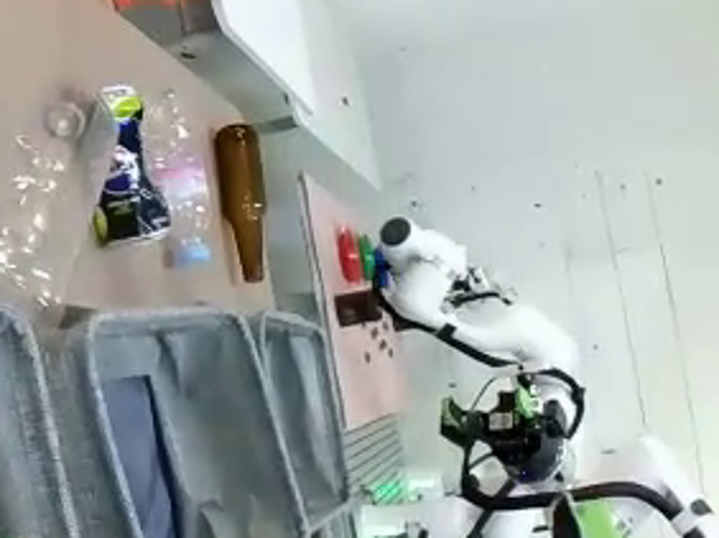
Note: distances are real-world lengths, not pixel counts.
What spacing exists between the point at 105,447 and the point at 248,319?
33.4 centimetres

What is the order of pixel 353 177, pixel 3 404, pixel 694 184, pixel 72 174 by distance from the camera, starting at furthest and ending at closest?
pixel 694 184, pixel 353 177, pixel 72 174, pixel 3 404

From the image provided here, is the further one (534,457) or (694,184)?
(694,184)

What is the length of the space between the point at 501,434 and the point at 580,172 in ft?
9.311

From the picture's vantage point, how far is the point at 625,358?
3.676m

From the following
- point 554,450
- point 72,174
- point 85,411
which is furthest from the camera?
point 554,450

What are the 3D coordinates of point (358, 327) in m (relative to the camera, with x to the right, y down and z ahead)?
(-0.002, 0.152, 2.397)

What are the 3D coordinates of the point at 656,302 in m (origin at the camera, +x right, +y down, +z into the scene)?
(1.221, 0.129, 3.666)

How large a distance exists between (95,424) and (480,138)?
3.506m

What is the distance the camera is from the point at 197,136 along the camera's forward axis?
3.487 ft

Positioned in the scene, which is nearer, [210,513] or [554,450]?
[210,513]

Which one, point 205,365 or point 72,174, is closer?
point 72,174

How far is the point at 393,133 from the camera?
3971 millimetres

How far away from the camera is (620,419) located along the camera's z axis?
3.658 meters

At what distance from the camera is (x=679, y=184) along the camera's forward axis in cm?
367.7

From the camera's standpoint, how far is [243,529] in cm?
77.2

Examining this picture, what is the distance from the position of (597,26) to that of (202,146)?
311.1 centimetres

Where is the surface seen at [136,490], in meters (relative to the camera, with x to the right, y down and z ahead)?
(-0.175, 0.176, 0.704)

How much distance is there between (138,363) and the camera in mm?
741

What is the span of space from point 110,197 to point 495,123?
10.777 feet

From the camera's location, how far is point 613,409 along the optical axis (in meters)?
3.667

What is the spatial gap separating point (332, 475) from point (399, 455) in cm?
183.6

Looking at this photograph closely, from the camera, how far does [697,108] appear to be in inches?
144.71
